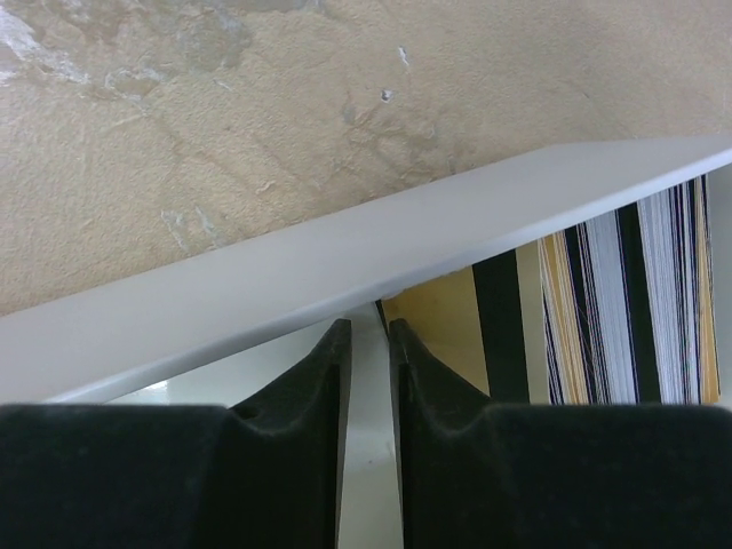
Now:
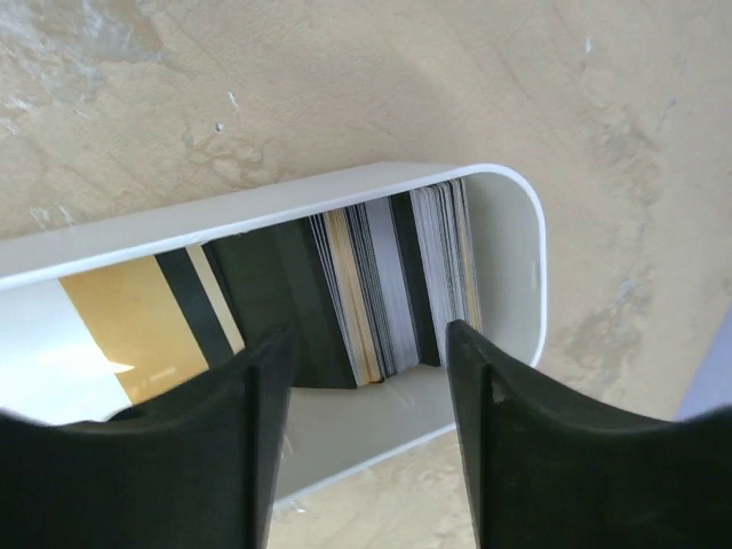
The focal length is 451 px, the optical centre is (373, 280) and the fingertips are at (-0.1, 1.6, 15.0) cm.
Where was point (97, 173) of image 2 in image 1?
[240, 162]
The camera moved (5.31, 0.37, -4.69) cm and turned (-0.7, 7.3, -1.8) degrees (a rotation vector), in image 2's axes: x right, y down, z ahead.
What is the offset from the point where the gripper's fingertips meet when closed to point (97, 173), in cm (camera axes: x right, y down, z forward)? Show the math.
Same point in image 1: (240, 162)
Lens distortion: small
With the camera's turn undone = (240, 162) rotated by (0.7, -7.3, 1.8) degrees = (178, 145)
Shift in x = 178 - 97 = 81 px
Pixels from centre = 178 - 373 = -195 px
Depth = (focal length × move right - pixels from centre × move ahead) / shift = (451 × 5.31 - (-195) × (-4.69)) / 81 = (2394.81 - 914.55) / 81 = 1480.26 / 81 = 18.3 cm
Right of the camera ≈ -11.4 cm
Down from the camera ≈ -4.4 cm
From the fingertips = (right, down, depth) - fingertips = (-11.4, -4.4, 18.3) - (-0.1, 1.6, 15.0) = (-11.3, -6.0, 3.3) cm
Would the fingertips close on that exact spot? no
